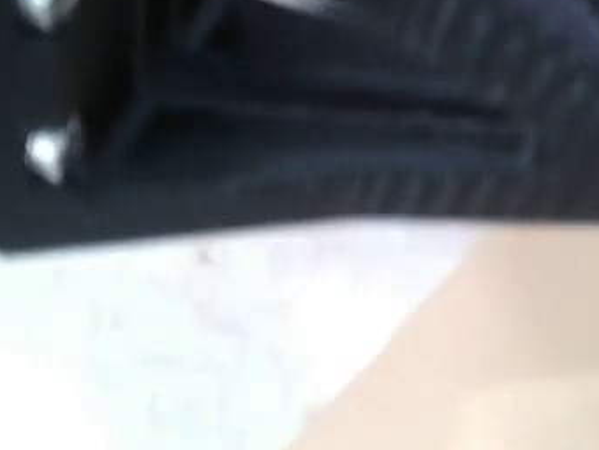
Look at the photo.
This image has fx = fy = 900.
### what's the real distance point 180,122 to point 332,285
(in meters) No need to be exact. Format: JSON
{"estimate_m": 0.08}

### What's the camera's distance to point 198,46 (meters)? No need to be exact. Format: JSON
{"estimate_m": 0.11}

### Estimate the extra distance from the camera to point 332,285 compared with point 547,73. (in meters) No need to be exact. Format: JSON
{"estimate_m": 0.10}

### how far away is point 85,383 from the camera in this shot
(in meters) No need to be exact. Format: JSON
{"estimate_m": 0.21}

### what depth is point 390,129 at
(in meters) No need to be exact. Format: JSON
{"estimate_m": 0.09}

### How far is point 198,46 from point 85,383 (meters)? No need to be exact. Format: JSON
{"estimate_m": 0.12}

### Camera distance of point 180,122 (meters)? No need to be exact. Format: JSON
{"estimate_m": 0.10}

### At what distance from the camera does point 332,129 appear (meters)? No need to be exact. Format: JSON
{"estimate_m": 0.09}

